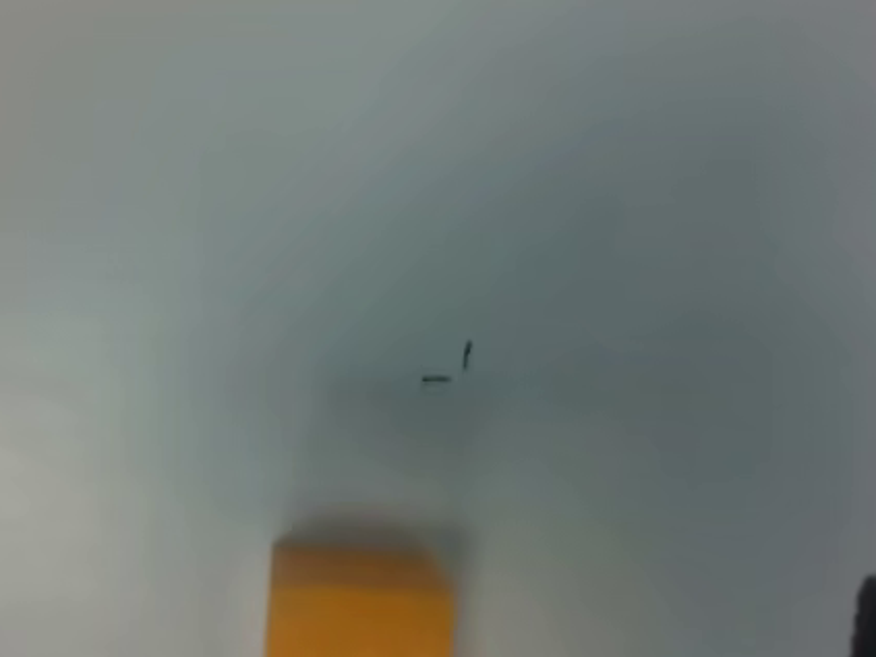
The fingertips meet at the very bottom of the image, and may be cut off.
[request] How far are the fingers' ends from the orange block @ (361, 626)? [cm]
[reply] 16.0
